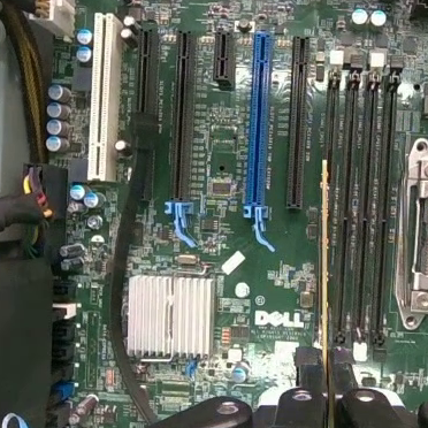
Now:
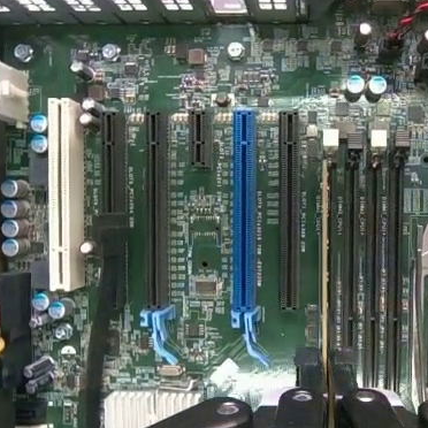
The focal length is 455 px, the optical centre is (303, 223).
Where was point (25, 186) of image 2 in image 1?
[68, 93]
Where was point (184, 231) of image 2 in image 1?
[205, 138]
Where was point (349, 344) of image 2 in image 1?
[343, 242]
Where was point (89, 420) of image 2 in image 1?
[113, 300]
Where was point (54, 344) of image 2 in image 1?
[85, 233]
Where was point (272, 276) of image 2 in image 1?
[279, 181]
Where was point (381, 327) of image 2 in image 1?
[371, 229]
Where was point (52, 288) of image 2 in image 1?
[89, 177]
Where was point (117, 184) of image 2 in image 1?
[150, 92]
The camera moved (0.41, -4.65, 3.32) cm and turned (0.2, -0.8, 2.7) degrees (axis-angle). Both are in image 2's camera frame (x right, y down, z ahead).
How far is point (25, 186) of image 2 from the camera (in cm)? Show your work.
Match in image 1: (68, 93)
Lens distortion: small
Corrected for the turn = (68, 93) rotated by (-0.2, 0.8, -2.7) degrees = (70, 107)
Shift in y = 107 − 186 = -79 px
Pixels from centre = 107 − 223 = -116 px
Depth = (focal length × move down − pixels from centre × move ahead) / shift = (455 × (-4.65) − (-116) × 3.32) / (-79) = (-2115.75 − (-385.12)) / (-79) = -1730.63 / (-79) = 21.9 cm
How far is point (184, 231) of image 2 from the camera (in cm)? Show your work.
Match in image 1: (205, 138)
Lens distortion: small
Corrected for the turn = (205, 138) rotated by (-0.2, 0.8, -2.7) degrees = (208, 144)
Shift in y = 144 − 231 = -87 px
Pixels from centre = 144 − 223 = -79 px
Depth = (focal length × move down − pixels from centre × move ahead) / shift = (455 × (-4.65) − (-79) × 3.32) / (-87) = (-2115.75 − (-262.28)) / (-87) = -1853.47 / (-87) = 21.3 cm
